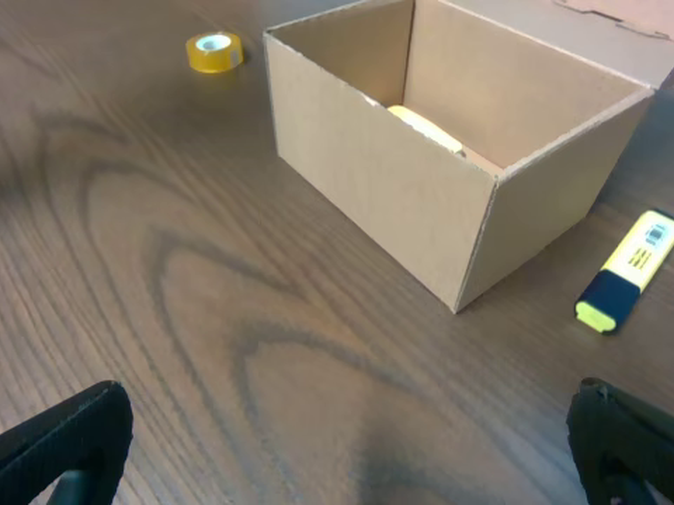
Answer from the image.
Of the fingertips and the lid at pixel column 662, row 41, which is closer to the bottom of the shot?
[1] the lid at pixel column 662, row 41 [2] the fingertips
[2] the fingertips
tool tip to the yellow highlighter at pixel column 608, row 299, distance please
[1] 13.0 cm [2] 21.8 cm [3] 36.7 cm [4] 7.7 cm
[2] 21.8 cm
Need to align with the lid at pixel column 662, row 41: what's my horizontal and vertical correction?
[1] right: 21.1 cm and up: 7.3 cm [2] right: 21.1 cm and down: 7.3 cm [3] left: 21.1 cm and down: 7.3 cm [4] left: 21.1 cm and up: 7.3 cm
[1] right: 21.1 cm and up: 7.3 cm
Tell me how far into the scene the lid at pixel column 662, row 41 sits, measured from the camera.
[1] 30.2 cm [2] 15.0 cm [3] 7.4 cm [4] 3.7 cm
[1] 30.2 cm
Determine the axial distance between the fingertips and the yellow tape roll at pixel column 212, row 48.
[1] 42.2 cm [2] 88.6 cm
[1] 42.2 cm
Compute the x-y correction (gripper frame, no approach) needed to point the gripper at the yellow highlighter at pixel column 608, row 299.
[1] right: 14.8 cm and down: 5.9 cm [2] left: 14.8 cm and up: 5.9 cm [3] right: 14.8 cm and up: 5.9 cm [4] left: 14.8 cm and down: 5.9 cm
[1] right: 14.8 cm and down: 5.9 cm
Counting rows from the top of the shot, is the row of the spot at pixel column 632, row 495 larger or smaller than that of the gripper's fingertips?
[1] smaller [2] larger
[2] larger
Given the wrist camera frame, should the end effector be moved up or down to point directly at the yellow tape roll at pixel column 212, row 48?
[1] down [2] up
[2] up
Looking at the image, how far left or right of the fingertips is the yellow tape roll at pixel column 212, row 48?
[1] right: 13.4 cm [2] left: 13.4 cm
[2] left: 13.4 cm
